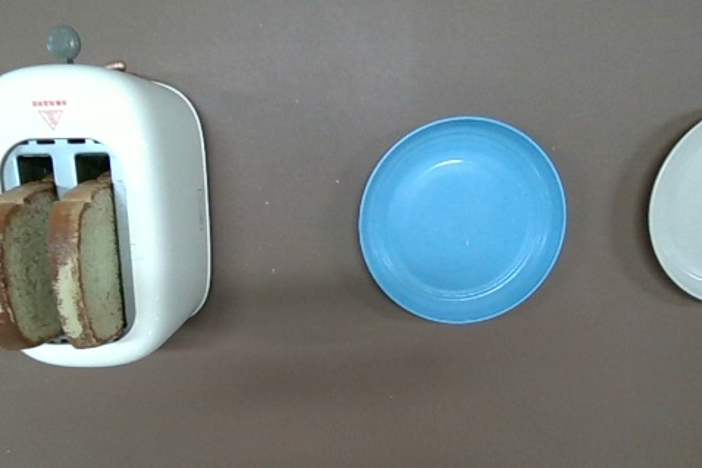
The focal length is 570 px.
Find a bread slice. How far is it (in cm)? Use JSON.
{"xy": [9, 226], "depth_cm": 34.9}
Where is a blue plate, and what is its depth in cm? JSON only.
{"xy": [463, 206], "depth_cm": 55.4}
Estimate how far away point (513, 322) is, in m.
0.587
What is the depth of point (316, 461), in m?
0.623
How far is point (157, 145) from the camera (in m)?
0.411
